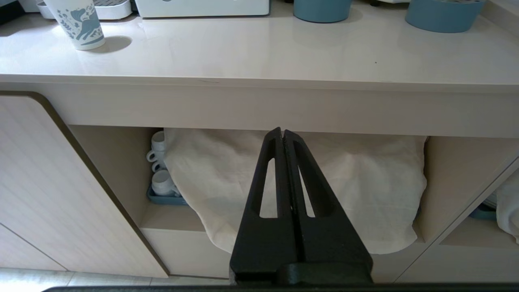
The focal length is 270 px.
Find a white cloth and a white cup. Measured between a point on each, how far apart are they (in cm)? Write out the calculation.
White cloth: pixel (370, 163), depth ≈ 65.6 cm
White cup: pixel (163, 185), depth ≈ 77.1 cm
Offset in the image plane ≈ 56.1 cm
Depth offset = 77.1 - 65.6 = 11.5 cm
Total distance = √(offset in the image plane² + depth offset²) = √(56.1² + 11.5²) = 57.3 cm
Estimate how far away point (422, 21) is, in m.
0.499
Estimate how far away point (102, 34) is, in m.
0.476
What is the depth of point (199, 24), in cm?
54.1
